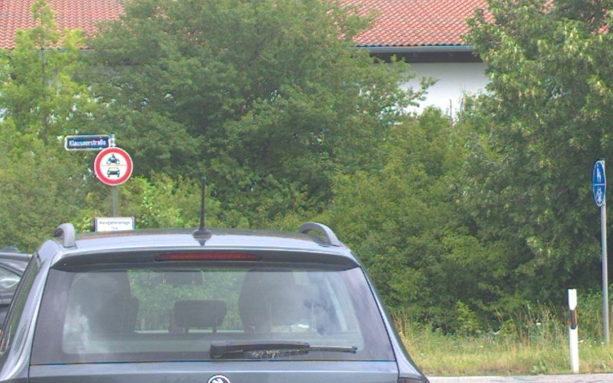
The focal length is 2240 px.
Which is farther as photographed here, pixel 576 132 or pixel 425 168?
pixel 425 168

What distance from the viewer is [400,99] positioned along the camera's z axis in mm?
43843

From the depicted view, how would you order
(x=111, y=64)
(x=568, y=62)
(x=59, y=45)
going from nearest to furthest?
(x=568, y=62) < (x=111, y=64) < (x=59, y=45)

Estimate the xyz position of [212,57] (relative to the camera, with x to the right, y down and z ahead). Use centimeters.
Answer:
(-171, -242, 4097)

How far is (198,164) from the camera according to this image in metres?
42.1

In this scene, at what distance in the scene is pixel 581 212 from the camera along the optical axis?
1487 inches

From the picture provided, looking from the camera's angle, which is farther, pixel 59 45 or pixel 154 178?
pixel 59 45

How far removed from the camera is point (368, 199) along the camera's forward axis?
130 ft

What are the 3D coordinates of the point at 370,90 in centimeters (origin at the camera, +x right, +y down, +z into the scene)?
(120, -187, 4184)

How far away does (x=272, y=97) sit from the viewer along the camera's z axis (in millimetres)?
42947

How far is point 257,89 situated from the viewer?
137ft

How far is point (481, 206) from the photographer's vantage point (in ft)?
127

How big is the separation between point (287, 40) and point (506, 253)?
7386 mm

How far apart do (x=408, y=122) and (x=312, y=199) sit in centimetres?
382

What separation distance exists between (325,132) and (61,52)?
7.53 meters

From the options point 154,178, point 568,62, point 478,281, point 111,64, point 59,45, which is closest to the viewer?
point 568,62

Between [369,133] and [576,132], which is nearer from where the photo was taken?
[576,132]

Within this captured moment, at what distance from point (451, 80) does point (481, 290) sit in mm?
8010

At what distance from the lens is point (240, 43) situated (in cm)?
4190

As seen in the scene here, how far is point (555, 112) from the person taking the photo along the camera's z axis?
3490cm

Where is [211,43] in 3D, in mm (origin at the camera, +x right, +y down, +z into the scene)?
(-1781, -2756, 42216)

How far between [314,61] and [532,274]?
7.08 metres

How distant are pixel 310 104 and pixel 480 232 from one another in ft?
14.5
